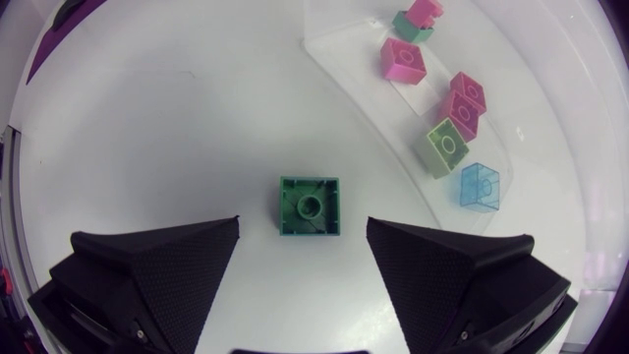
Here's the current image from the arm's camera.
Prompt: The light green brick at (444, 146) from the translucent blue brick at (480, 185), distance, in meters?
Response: Approximately 0.043 meters.

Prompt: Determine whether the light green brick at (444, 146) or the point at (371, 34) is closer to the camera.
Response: The light green brick at (444, 146), it seems.

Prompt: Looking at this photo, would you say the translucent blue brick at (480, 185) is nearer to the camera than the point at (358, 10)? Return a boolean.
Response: True

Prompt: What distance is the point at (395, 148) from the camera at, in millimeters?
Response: Roughly 154 millimeters from the viewpoint.

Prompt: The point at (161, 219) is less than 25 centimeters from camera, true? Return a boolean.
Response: True

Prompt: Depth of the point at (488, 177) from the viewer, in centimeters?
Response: I'd say 13.2 centimeters.

